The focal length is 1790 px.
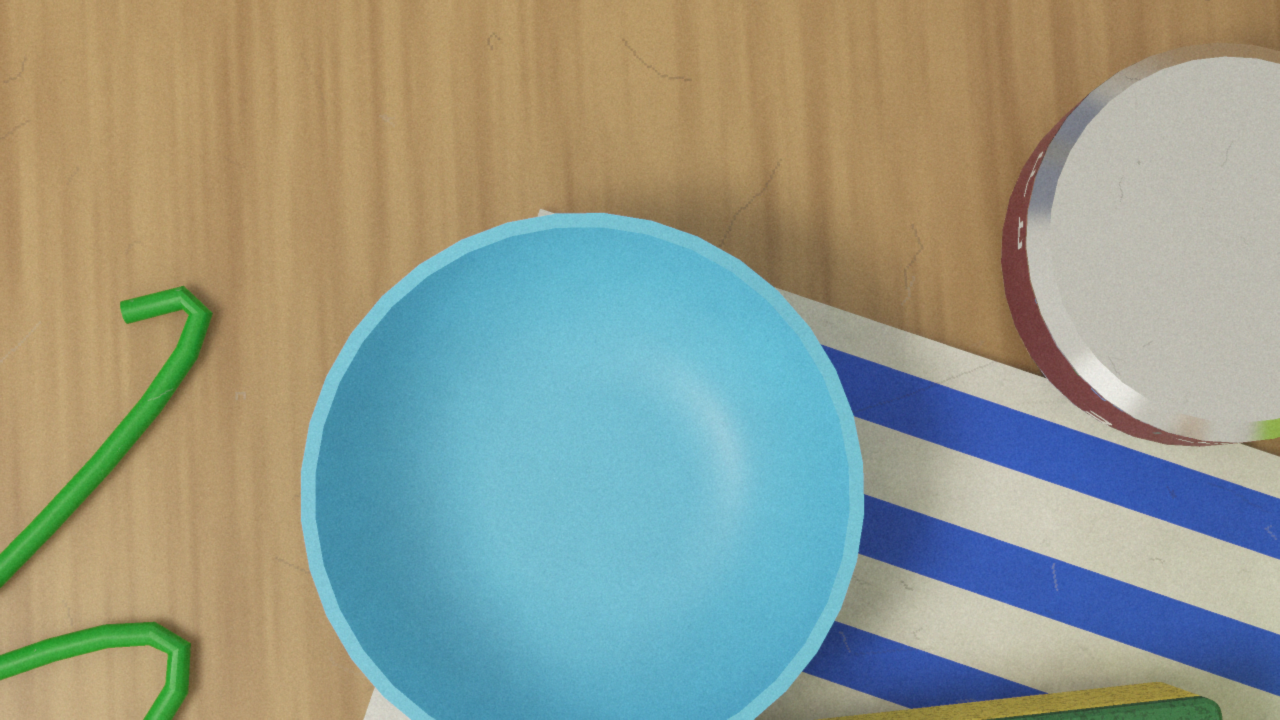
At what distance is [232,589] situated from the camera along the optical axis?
1.331ft

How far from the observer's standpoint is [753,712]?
366mm

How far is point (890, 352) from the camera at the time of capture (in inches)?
16.04

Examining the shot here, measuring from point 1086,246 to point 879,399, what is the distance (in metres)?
0.060

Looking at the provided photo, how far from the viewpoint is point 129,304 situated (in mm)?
405

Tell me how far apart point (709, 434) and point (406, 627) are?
7.9 cm

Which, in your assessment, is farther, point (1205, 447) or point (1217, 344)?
point (1205, 447)

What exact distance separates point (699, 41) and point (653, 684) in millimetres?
147

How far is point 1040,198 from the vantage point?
14.84 inches

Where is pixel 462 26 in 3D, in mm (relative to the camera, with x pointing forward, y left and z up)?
(416, 41, 77)

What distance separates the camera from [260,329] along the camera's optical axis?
41.0 centimetres

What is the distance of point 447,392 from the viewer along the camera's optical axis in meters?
0.399

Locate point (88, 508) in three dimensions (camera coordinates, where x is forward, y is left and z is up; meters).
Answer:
(0.407, 0.125, -0.034)

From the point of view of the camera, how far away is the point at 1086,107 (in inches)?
14.91

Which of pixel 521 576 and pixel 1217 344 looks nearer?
pixel 1217 344

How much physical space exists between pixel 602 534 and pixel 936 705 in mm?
84

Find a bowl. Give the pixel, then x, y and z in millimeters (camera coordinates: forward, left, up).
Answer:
(582,481), at (401, 13, -27)
